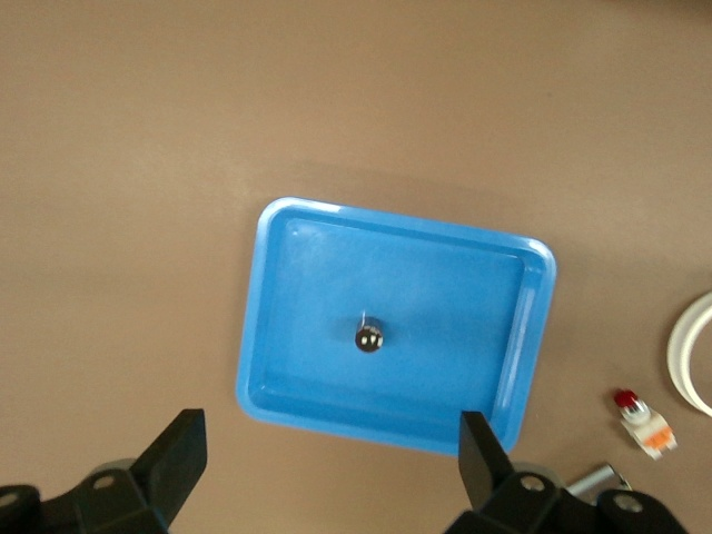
<question>Distance of point (415, 404) from the lens?</question>
<answer>20.8 inches</answer>
<question>Which is further into the scene, point (306, 447) or point (41, 513)?</question>
<answer>Point (306, 447)</answer>
<question>Say the depth of point (463, 112).</question>
<answer>19.0 inches</answer>
<question>Distance from point (41, 513) to point (682, 237)?</question>
<answer>23.7 inches</answer>
<question>Estimate how far from the lens point (582, 295) is.</question>
<answer>19.9 inches</answer>
<question>Is point (397, 373) in excess of 50 inches from the lens? Yes or no?</question>
<answer>No</answer>
<question>How far does the camera sit from point (682, 237)?</question>
<answer>19.4 inches</answer>
